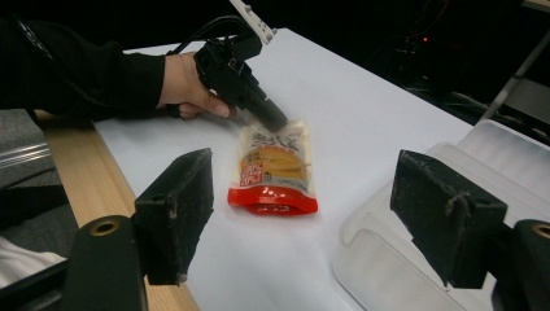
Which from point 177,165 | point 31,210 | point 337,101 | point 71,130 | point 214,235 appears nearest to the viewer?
point 177,165

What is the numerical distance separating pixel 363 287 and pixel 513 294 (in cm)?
16.0

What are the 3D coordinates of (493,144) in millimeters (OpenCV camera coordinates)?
(237, -12, 303)

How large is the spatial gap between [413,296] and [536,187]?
22.2 centimetres

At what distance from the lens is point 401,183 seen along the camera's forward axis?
9.8 cm

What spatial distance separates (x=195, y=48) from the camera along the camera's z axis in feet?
1.841

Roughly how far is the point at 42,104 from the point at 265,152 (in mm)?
244

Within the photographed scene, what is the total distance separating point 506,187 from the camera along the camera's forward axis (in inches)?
10.63

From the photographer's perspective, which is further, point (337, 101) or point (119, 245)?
point (337, 101)

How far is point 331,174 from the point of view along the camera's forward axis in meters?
0.339

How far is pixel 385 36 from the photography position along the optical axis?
174.4cm

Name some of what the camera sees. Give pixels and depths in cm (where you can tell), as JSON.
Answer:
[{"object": "bag", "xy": [275, 171], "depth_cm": 30.2}, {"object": "clear tray", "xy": [415, 258]}]

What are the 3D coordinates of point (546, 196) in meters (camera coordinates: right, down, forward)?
(0.273, 0.041, 0.281)

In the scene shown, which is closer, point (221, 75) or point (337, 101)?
point (221, 75)

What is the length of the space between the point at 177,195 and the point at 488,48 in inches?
86.95

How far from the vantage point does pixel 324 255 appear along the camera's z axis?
0.257 meters

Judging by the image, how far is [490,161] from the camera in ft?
1.009

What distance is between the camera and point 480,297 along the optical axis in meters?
0.198
